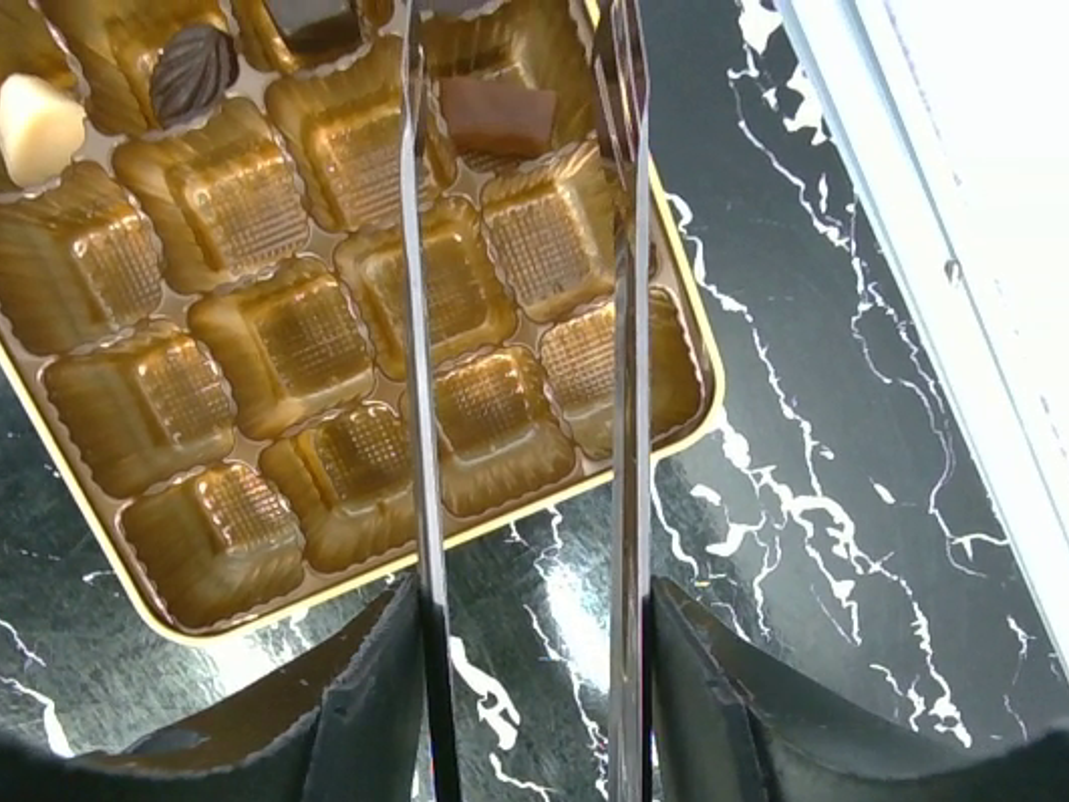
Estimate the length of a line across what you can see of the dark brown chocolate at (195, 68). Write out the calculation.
Physical span ≈ 2.7 cm
Edges: (152, 90), (235, 49)
Span in the image = sqrt((235 - 152)^2 + (90 - 49)^2) = 93 px
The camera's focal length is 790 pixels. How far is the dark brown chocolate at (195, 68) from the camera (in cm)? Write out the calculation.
Depth = focal length * physical span / span in the image = 790 * 2.7 / 93 = 22.9 cm
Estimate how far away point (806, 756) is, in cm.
6.5
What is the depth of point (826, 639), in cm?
30.8
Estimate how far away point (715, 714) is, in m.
0.087
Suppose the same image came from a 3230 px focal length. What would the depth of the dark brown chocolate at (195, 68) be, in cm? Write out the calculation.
Depth = focal length * physical span / span in the image = 3230 * 2.7 / 93 = 93.8 cm
